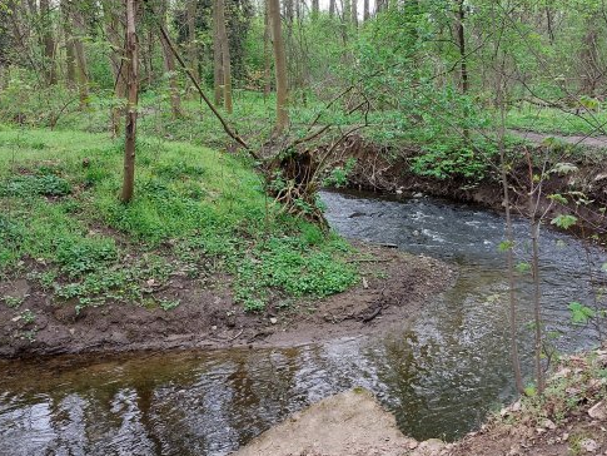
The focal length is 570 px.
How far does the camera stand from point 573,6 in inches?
514

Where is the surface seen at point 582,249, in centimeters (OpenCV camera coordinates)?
(517, 41, 1034)

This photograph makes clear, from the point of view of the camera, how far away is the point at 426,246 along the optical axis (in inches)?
428

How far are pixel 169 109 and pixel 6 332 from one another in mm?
9619

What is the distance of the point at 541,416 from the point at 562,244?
715cm

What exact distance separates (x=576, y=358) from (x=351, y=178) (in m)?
11.1

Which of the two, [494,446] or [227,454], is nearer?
[494,446]

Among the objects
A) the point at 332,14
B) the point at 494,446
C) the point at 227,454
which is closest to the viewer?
the point at 494,446

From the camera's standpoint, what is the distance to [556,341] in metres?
6.70

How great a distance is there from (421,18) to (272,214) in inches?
239

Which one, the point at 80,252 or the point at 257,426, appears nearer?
the point at 257,426

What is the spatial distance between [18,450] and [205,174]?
5.79 meters

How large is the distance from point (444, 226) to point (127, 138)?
22.6 feet

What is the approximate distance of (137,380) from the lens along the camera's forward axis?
256 inches

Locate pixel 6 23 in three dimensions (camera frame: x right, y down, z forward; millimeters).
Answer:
(-5890, -4070, 11528)

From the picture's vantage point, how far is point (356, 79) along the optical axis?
8.86 metres

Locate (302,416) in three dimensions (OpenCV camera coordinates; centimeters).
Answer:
(-1, 185, 557)

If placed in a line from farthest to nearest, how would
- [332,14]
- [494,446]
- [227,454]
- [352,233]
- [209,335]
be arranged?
[332,14], [352,233], [209,335], [227,454], [494,446]

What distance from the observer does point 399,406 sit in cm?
581

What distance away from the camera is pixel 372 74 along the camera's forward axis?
28.6 feet

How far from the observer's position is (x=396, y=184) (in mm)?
15160

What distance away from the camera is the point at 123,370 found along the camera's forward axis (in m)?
6.73
